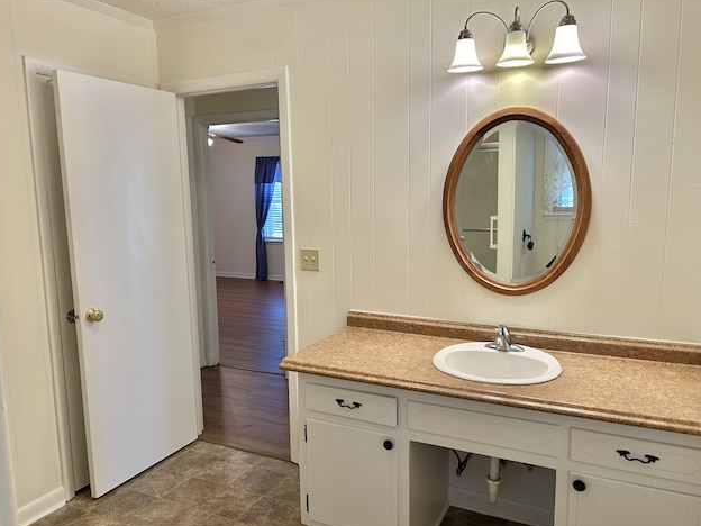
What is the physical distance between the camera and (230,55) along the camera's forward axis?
2.70 metres

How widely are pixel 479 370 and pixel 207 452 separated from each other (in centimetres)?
176

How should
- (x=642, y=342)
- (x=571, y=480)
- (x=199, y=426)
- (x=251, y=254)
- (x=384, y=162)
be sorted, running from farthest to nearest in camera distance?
1. (x=251, y=254)
2. (x=199, y=426)
3. (x=384, y=162)
4. (x=642, y=342)
5. (x=571, y=480)

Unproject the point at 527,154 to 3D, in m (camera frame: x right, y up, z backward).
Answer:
(0.72, 0.44, -2.13)

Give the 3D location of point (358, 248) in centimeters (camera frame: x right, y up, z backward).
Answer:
(4, 7, -250)

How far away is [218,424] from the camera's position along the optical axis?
3.41 meters

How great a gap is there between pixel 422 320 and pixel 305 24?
1509mm

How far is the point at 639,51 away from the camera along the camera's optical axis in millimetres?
1892

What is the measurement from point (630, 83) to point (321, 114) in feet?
4.30

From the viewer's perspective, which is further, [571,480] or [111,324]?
[111,324]

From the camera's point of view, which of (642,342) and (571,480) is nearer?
(571,480)

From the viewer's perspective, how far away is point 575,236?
6.70 feet

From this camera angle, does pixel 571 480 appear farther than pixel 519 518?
No

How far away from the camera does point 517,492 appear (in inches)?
91.3

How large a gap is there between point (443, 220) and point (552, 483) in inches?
48.3

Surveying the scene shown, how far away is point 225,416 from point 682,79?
3130 millimetres

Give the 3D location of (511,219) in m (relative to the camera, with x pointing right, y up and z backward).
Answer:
(0.68, 0.18, -2.20)

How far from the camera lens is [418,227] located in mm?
2348

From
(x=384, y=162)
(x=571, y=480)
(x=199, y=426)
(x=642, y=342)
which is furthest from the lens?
(x=199, y=426)

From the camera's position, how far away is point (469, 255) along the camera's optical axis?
7.42 feet

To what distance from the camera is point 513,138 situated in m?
2.14

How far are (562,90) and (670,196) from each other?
1.84 ft

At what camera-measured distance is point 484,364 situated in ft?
6.89
